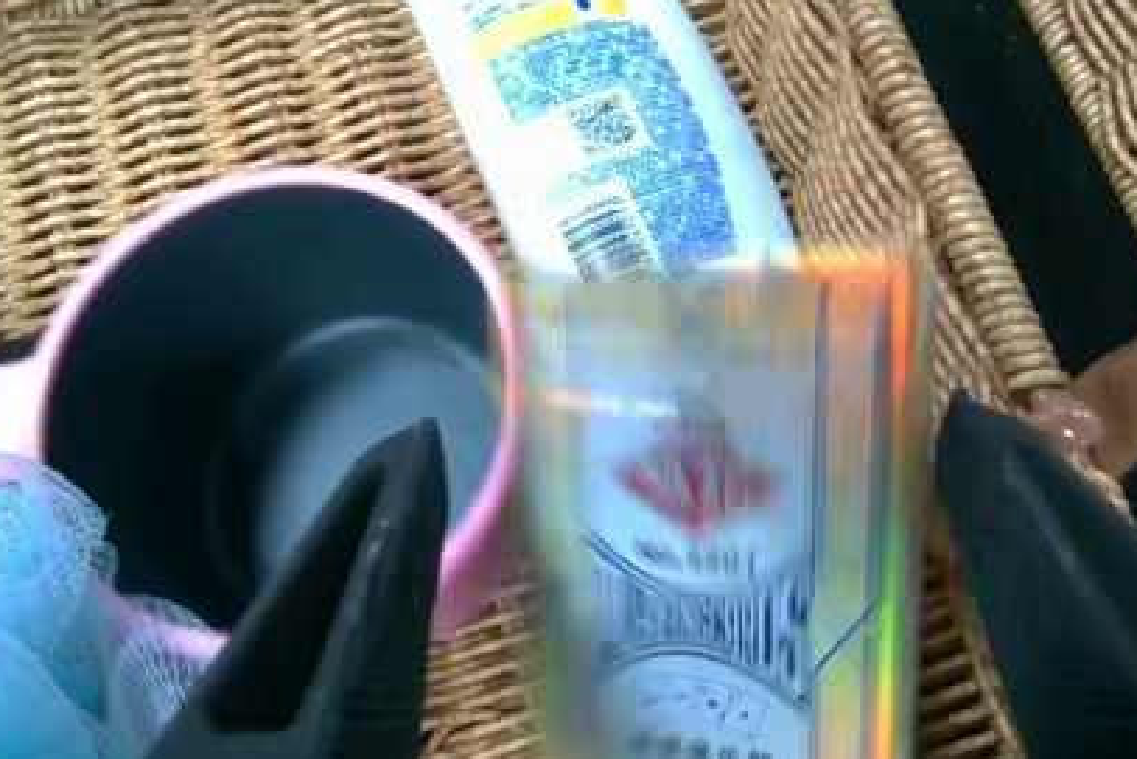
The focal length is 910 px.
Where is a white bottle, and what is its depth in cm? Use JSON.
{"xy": [614, 149], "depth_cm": 19.2}
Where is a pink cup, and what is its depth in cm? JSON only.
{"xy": [284, 320], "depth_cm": 19.7}
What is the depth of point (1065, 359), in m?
0.215
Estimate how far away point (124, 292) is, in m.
0.163
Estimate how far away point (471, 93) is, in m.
0.202
